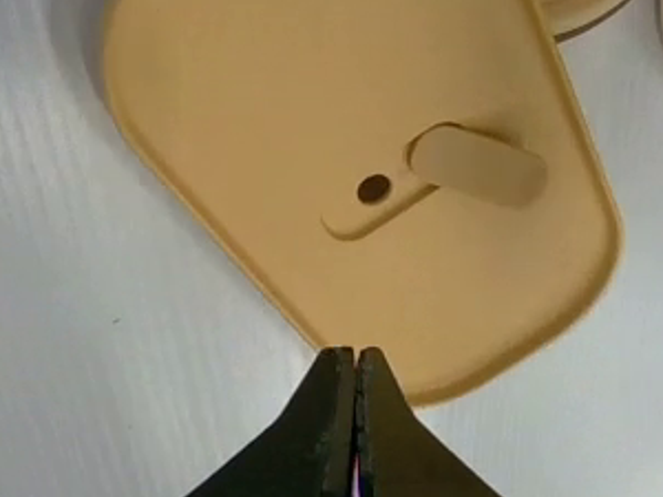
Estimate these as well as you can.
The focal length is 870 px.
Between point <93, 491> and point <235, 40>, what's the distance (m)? Straight line: 0.145m.
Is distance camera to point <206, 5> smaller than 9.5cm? No.
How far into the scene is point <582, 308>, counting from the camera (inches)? About 11.7in.
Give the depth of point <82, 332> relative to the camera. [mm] Around 234mm.
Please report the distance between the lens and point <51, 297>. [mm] The camera is 225mm from point <51, 297>.
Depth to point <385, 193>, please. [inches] Point <385, 193> sits about 10.0in away.
